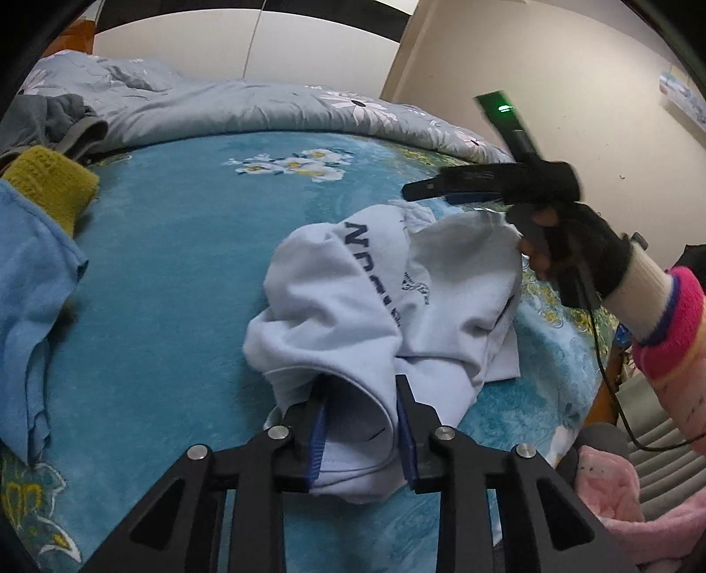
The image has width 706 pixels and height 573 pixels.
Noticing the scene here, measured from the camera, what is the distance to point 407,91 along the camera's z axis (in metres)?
2.563

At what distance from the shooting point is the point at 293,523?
0.333 ft

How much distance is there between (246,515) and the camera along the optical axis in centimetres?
4.5

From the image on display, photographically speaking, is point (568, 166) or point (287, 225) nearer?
point (568, 166)

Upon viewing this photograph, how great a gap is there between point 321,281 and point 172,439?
0.119 meters

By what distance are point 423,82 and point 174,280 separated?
3.566 meters

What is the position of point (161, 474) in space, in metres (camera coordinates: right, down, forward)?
(-0.104, 0.087, 0.095)

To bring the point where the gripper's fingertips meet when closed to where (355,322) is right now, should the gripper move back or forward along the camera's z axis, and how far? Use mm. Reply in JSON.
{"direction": "back", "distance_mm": 24}

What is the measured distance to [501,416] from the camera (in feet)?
0.590

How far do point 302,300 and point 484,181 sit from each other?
168 mm

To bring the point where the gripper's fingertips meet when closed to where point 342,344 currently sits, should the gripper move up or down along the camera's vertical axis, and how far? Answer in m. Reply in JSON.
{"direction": "up", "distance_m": 0.021}

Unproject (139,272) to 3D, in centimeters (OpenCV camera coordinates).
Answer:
(-18.3, -3.1, 17.1)

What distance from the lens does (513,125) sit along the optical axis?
0.530 feet

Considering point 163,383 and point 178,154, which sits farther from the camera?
point 178,154

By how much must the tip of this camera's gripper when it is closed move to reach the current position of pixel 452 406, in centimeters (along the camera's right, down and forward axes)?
(5.3, 1.9, 0.7)

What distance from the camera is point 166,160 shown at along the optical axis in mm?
307

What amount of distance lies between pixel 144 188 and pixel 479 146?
0.975 meters

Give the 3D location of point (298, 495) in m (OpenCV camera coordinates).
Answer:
(-0.031, 0.096, 0.113)

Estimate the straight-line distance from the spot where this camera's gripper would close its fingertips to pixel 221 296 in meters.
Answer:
0.120

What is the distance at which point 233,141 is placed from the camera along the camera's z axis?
40.1cm

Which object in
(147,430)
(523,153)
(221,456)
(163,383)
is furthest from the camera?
(523,153)

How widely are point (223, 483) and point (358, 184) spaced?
399 mm

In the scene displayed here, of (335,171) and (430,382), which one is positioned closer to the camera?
(430,382)

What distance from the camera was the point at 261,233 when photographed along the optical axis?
245 millimetres

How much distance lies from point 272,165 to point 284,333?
359 mm

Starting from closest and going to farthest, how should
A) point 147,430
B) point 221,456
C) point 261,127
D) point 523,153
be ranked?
point 221,456 → point 147,430 → point 523,153 → point 261,127

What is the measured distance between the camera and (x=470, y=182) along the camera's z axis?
18.2 cm
